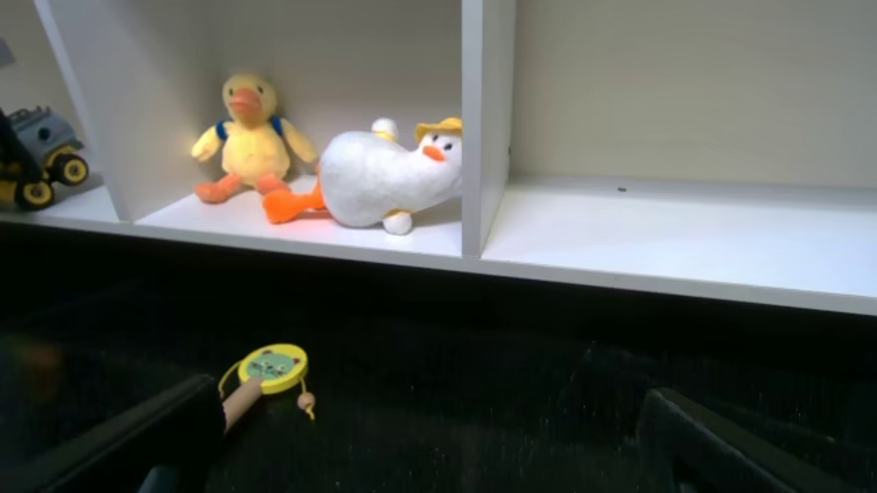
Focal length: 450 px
### How far is the plush duck @ column 254, row 134 laterally from where the fingertips are? Tell me briefly.
Should be 18.7 centimetres to the left.

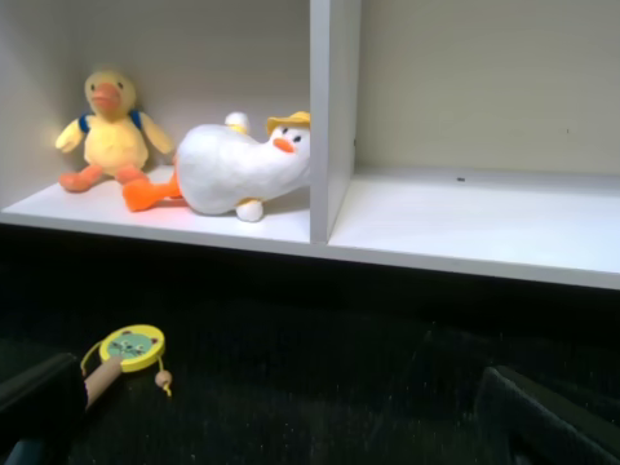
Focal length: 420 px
### How far is the plush duck @ column 234, row 173 laterally from where the fingertips are? Tell me briefly.
Should be 4.6 centimetres to the left.

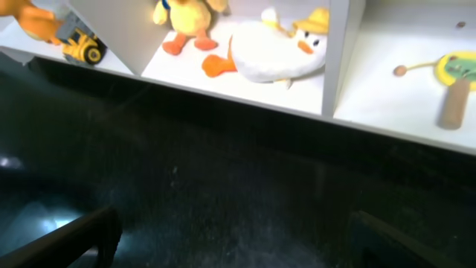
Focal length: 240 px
### How far is the wooden handle @ column 451, row 115 laterally from where the fingertips are? Tell me briefly.
Should be 21.7 centimetres to the right.

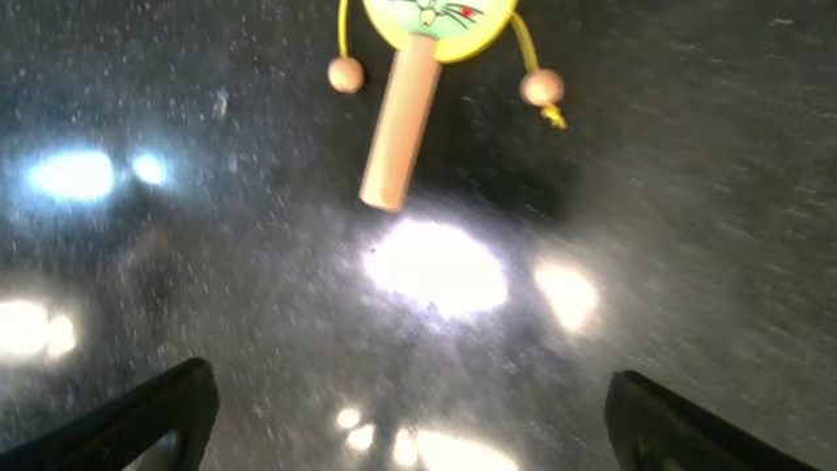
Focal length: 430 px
### How far is the rattle laterally from where the fingertips are? Tell me briefly.
Should be 0.5 centimetres to the right.

